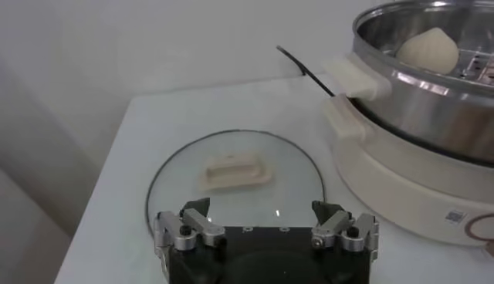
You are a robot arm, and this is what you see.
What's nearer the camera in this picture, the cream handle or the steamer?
The steamer

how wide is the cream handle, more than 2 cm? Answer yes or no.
Yes

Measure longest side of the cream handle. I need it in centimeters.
9.9 cm

